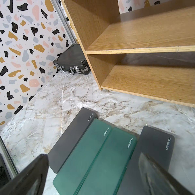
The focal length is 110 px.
Operator: Which is the far one, the matte black case at column 155, row 148 or the dark-green flat cases at column 84, row 152?
Robot: The dark-green flat cases
Operator: The spot at column 35, row 20: less than 90 cm from camera? (yes/no)
Robot: Yes
Operator: Is the spot at column 66, row 122 less than 20 cm away from where the picture was taken? (yes/no)
Robot: No
